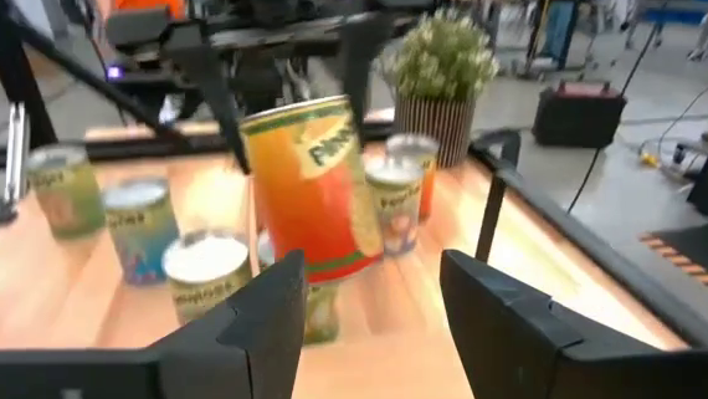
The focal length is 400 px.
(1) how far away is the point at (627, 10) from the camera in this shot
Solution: 421.6 cm
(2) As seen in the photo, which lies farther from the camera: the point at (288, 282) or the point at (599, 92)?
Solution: the point at (599, 92)
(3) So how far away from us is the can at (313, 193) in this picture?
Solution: 20.7 cm
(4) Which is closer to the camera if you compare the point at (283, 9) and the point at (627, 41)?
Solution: the point at (283, 9)
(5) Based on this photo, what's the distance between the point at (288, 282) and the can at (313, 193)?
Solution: 12.6 cm
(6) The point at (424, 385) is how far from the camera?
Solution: 27.8 cm
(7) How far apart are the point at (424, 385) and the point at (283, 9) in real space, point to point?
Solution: 25.7 cm
